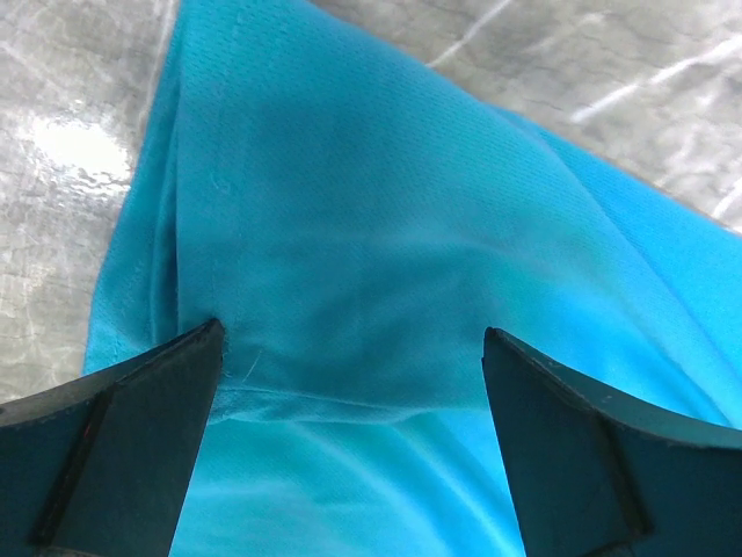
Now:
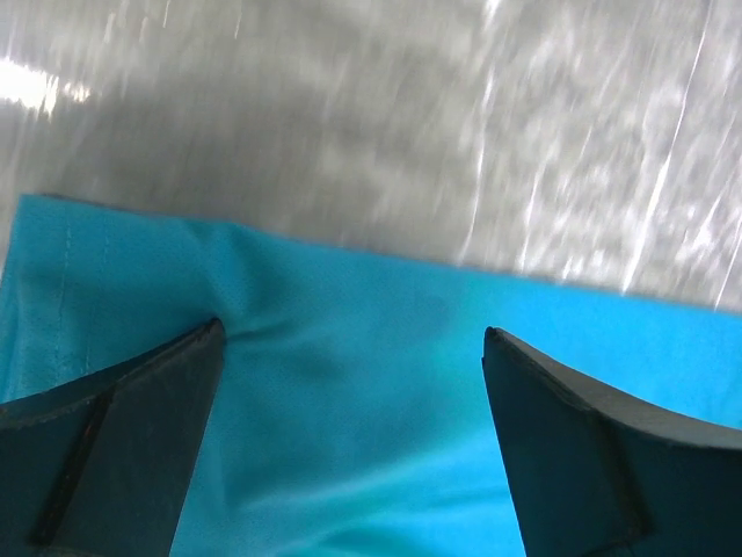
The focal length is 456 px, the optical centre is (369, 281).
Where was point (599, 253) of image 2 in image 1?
out of view
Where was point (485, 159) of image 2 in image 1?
out of view
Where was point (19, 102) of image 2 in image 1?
out of view
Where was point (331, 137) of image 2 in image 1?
out of view
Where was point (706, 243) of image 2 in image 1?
out of view
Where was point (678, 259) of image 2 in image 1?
out of view
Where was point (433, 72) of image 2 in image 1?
out of view
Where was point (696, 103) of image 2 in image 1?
out of view
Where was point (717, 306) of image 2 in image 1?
out of view
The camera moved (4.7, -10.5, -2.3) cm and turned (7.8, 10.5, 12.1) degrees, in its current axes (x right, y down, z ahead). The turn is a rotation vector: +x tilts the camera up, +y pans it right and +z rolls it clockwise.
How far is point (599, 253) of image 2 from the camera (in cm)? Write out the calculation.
Match in image 1: out of view, so can't triangulate
Depth by eye ≈ 23.7 cm
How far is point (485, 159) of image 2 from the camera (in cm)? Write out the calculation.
Match in image 1: out of view, so can't triangulate
Depth by eye ≈ 18.7 cm
